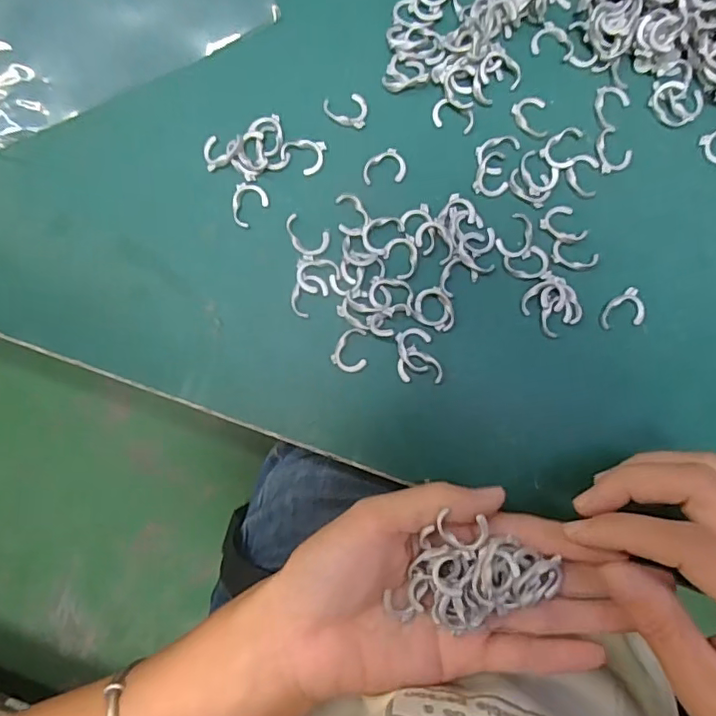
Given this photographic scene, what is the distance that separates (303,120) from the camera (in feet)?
0.917

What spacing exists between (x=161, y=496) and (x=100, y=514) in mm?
118

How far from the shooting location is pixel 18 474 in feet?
3.290

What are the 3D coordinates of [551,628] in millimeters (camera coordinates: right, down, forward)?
(77, 107, 225)

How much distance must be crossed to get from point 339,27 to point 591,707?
14.10 inches

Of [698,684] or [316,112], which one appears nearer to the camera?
[698,684]

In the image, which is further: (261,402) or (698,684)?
(261,402)

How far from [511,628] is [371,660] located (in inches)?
2.29

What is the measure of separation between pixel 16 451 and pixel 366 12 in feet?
3.301

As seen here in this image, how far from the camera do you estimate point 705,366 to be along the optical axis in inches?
10.79

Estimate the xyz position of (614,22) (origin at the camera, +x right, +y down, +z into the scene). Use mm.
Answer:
(123, -161, 271)

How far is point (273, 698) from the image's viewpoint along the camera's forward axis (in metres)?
0.229

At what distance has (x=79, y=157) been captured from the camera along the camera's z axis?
279 millimetres

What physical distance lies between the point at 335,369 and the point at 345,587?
0.323 feet

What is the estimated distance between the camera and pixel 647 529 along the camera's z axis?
0.196 meters

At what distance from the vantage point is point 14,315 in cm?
27.4

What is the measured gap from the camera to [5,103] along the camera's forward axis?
27.7 cm

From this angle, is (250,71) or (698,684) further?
(250,71)

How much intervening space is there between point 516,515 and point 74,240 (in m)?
0.240

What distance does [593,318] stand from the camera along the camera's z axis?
272 mm

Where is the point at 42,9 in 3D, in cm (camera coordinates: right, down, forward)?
(-15.6, -17.3, 28.0)
